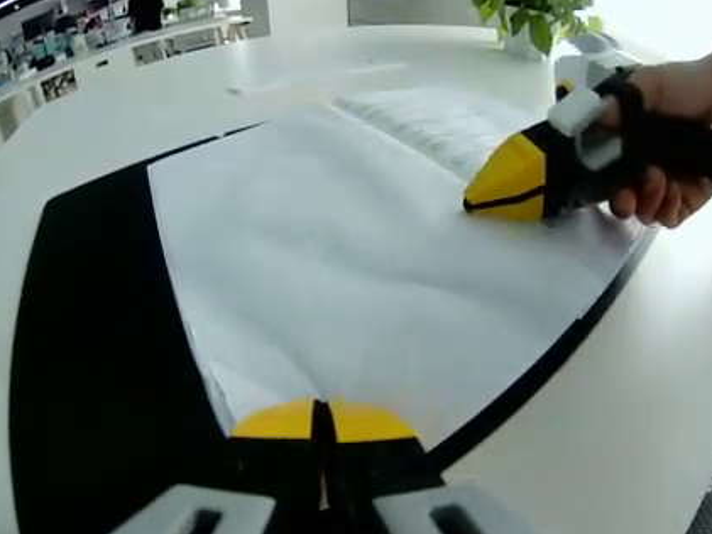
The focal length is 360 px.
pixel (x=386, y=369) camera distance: 13 centimeters.
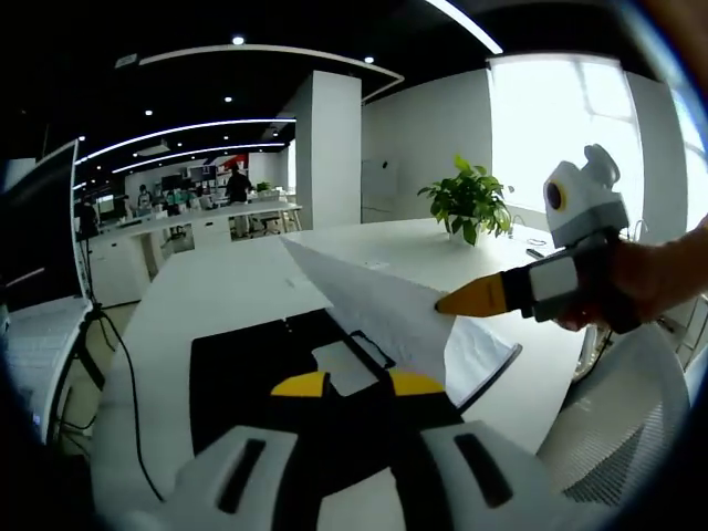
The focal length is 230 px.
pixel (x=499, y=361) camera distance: 28 centimeters.
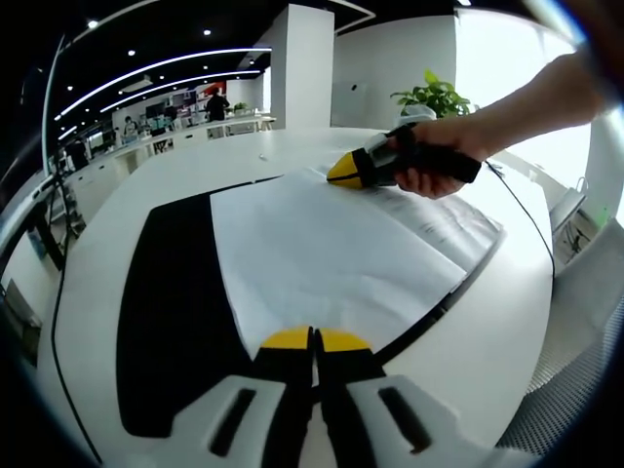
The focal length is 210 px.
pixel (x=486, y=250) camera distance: 17 centimeters.
